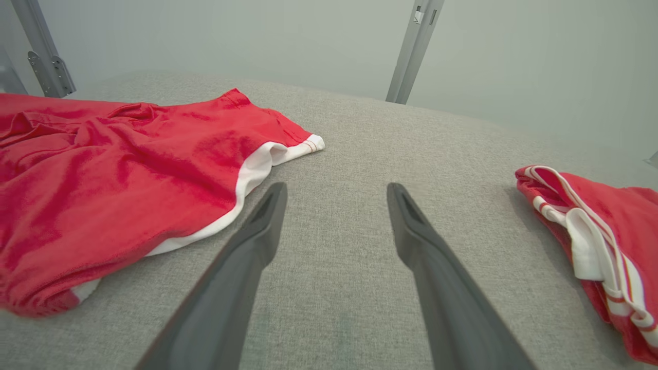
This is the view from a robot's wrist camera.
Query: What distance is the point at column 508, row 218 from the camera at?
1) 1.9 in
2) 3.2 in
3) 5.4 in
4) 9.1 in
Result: 4) 9.1 in
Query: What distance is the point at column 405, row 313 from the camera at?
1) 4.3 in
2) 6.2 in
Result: 2) 6.2 in
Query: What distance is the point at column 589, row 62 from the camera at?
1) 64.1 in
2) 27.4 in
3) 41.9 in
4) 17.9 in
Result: 2) 27.4 in
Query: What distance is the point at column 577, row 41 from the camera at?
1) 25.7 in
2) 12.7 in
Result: 1) 25.7 in
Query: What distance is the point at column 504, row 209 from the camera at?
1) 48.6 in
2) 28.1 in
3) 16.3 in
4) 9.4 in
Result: 4) 9.4 in
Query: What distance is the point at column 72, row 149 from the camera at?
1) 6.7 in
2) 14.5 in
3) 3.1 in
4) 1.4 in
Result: 1) 6.7 in
